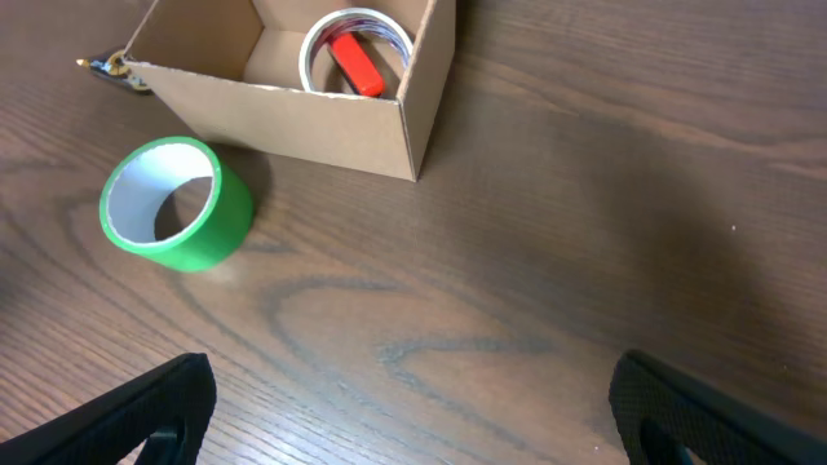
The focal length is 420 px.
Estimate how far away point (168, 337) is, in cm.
30.0
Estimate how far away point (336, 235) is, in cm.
31.5
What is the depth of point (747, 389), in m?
0.25
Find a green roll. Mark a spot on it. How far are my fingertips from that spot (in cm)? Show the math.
Where the fingertips would meet: pixel (408, 384), depth ~ 9.5 cm
Green roll: pixel (173, 160), depth ~ 31.9 cm
Forward = object depth - fingertip depth = 31.9 - 9.5 = 22.4 cm
Right of the fingertips ~ -18.0 cm
Down from the fingertips ~ -8.8 cm
Total distance = sqrt(forward**2 + right**2 + down**2) = sqrt(22.4**2 + (-18.0)**2 + (-8.8)**2) = 30.1 cm
